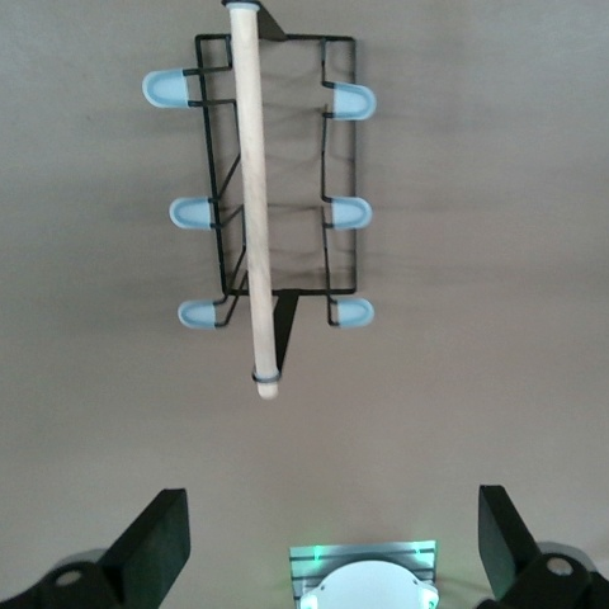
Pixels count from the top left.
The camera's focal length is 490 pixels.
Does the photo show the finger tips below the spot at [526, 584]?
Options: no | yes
no
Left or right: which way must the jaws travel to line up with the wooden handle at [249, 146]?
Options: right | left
left
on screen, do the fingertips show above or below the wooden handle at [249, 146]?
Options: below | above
below
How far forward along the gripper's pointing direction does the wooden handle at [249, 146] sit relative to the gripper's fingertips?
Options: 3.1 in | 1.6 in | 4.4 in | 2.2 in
4.4 in
